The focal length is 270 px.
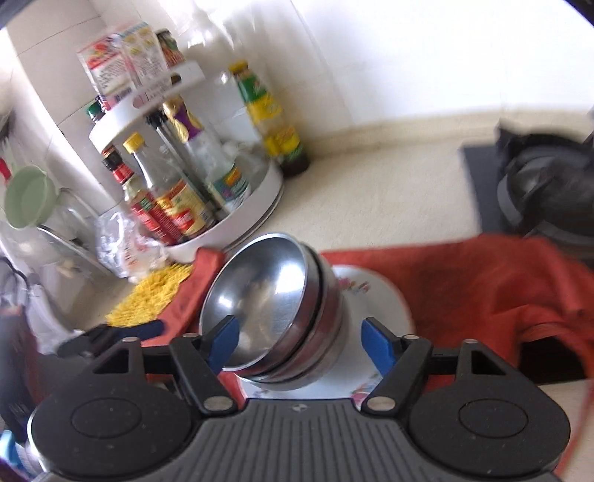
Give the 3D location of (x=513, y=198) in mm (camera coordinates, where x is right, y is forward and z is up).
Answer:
(256, 251, 70)

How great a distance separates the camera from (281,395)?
231 millimetres

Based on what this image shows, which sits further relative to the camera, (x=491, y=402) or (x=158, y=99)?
(x=158, y=99)

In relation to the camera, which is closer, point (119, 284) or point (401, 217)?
point (401, 217)

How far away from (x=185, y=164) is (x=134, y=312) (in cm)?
30.1

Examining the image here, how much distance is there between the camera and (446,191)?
1.155ft

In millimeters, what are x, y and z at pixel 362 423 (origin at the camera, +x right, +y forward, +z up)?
(13, 49, -35)

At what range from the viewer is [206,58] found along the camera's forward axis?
1.540 feet

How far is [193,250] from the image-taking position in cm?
46.3

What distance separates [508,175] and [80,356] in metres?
0.482

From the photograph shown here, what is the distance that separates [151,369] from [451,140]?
1.806ft

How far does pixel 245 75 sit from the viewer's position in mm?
432

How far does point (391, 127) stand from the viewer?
48.3cm

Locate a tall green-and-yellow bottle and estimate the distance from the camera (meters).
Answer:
(273, 122), 0.490 meters

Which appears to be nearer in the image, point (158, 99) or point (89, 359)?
point (89, 359)

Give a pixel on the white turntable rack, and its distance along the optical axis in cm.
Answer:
[256,208], 47.6 cm

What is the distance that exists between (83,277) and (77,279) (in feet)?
0.078

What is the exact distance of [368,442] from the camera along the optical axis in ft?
0.143

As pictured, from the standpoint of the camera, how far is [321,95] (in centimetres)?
48.9

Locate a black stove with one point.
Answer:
(546,185)
